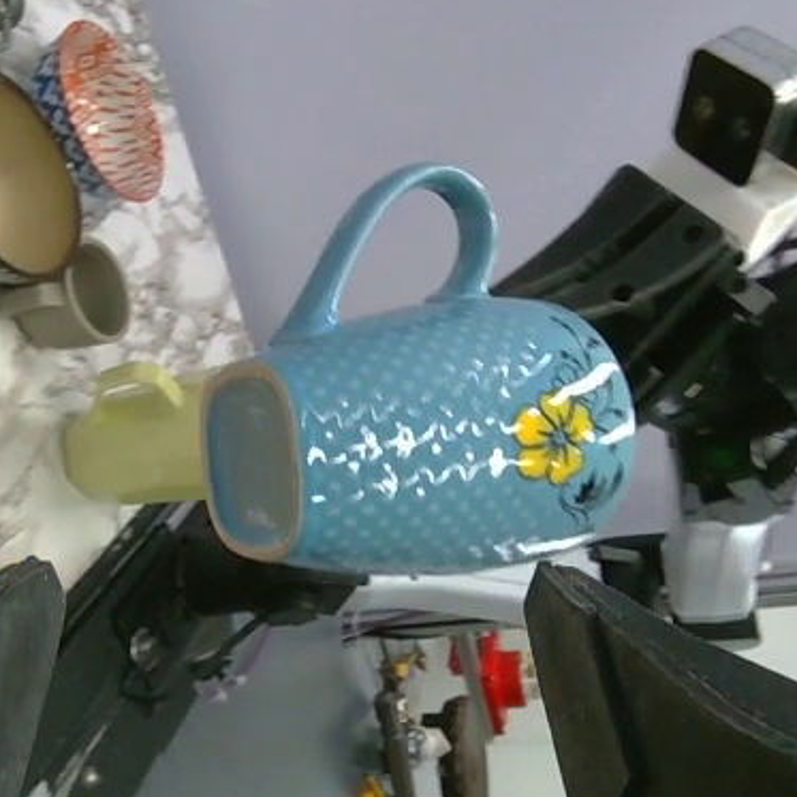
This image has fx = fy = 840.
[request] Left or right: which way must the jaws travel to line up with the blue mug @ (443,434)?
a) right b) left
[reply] a) right
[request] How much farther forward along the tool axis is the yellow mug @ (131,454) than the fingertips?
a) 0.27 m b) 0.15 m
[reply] a) 0.27 m
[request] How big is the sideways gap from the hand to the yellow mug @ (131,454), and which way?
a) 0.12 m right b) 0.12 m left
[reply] b) 0.12 m left
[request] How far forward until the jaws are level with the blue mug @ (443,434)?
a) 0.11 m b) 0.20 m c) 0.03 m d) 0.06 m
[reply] d) 0.06 m
